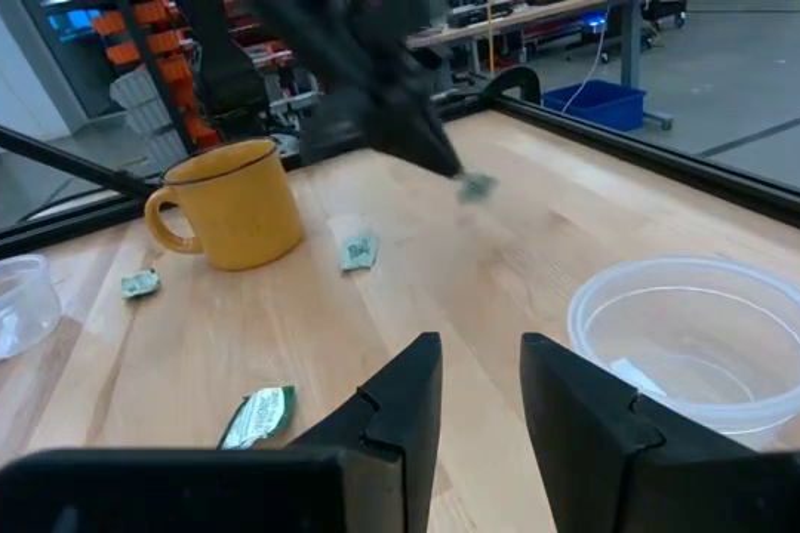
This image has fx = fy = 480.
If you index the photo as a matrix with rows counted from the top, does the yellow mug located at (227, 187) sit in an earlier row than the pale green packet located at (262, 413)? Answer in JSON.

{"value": "yes"}

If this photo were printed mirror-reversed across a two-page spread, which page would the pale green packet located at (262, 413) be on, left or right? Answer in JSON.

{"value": "right"}

